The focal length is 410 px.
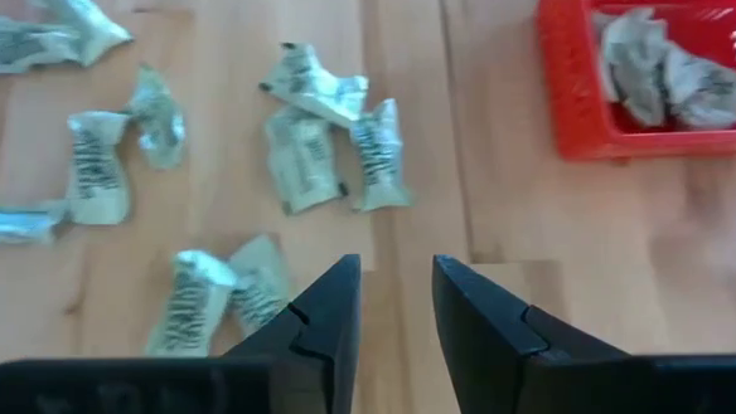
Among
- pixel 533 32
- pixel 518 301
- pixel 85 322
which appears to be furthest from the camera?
pixel 533 32

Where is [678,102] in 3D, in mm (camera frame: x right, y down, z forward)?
(146, -49, 191)

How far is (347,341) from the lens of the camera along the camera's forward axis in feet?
0.259

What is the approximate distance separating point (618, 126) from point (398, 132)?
0.108 meters

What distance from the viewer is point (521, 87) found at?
8.35 inches

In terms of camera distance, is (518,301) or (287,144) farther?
(287,144)

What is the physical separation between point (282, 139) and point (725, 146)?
186mm

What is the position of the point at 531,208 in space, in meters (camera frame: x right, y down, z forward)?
(0.079, 0.001, 0.198)

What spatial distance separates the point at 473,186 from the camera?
0.199 meters

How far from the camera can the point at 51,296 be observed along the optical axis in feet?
0.594

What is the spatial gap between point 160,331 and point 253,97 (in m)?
0.117

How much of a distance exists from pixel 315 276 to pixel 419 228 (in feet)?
0.173

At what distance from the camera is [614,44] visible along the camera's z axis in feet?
0.644

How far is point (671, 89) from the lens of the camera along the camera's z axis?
0.192 m

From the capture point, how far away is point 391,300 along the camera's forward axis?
186mm

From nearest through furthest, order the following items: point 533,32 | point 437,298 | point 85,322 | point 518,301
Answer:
point 518,301
point 437,298
point 85,322
point 533,32

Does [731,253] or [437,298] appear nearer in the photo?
[437,298]

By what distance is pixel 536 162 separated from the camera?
20.3 cm

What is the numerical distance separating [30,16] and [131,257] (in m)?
0.142

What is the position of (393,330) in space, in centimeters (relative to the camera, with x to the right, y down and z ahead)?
(1.1, 5.5, 18.3)

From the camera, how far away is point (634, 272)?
0.629 ft

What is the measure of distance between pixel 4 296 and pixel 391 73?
20.7 centimetres
